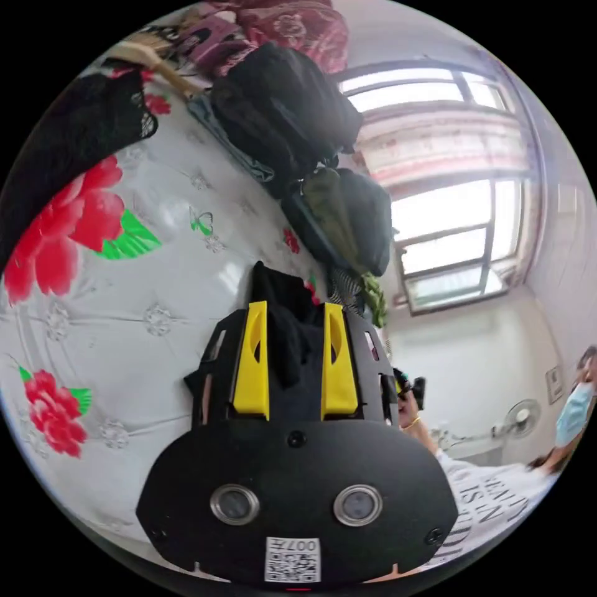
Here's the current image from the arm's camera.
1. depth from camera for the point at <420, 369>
184.9 cm
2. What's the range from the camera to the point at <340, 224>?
46.6 cm
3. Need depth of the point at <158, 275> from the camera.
16.9 cm
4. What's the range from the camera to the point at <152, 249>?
16.4 cm
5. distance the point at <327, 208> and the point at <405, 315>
243.2 cm
